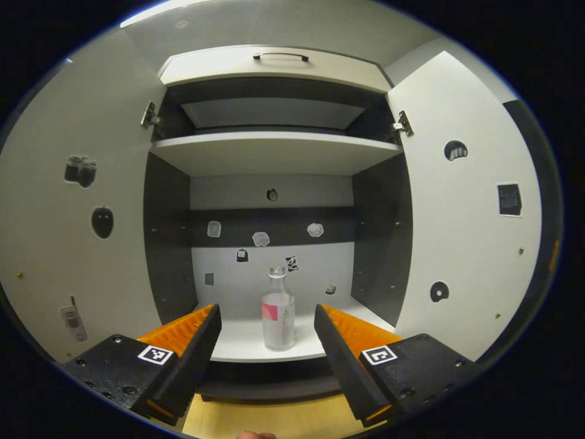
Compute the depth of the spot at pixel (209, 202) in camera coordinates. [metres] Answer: 0.497 m
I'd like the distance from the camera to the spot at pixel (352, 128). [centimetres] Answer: 51.6 cm
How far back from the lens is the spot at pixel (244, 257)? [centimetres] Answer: 51.1 cm
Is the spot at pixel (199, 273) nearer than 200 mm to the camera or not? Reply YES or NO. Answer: NO
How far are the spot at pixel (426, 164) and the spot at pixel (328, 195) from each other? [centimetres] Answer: 31.6 cm
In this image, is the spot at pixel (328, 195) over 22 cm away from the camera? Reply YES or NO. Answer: YES
